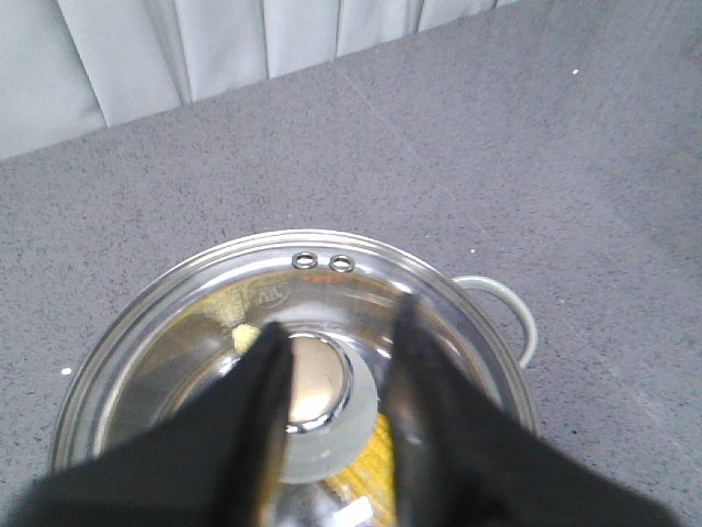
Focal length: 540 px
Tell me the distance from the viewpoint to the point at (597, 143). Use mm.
620 mm
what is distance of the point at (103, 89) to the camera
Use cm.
55.8 cm
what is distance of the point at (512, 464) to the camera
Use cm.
7.1 cm
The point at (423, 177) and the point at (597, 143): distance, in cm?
21.4 cm
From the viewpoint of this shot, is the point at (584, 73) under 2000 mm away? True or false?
true
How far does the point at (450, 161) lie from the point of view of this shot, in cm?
59.0 cm
